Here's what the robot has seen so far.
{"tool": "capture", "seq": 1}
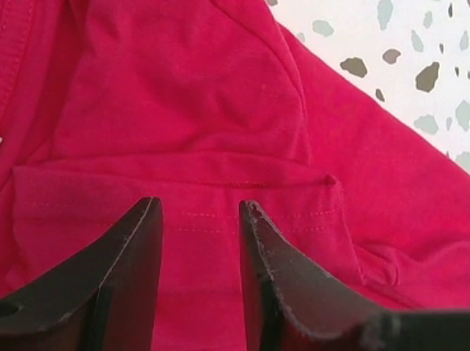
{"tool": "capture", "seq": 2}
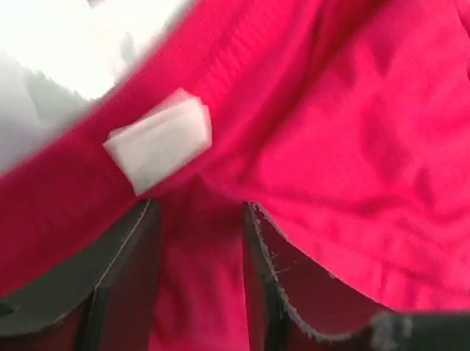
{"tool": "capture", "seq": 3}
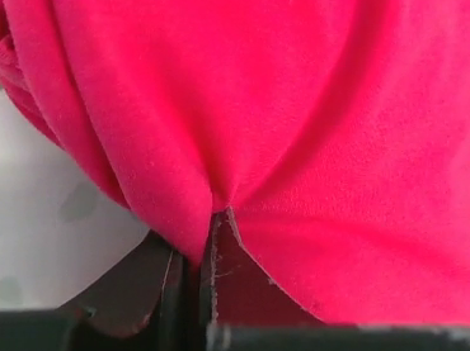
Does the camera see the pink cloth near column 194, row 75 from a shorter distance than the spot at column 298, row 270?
Yep.
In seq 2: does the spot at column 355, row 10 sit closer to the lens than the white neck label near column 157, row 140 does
Nope.
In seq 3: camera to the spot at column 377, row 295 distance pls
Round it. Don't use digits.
Eighteen centimetres.
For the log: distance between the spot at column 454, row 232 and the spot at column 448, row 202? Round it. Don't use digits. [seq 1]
Two centimetres.
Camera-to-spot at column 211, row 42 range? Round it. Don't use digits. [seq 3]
Twelve centimetres.
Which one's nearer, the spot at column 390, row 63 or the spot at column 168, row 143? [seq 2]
The spot at column 168, row 143.
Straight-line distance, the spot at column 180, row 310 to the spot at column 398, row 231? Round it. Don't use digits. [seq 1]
Thirteen centimetres.
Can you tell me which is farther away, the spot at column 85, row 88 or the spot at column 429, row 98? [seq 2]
The spot at column 429, row 98.
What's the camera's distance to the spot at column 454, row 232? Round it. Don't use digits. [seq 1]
Thirty-one centimetres.
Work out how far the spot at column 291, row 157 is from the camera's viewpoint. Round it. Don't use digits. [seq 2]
Seventeen centimetres.
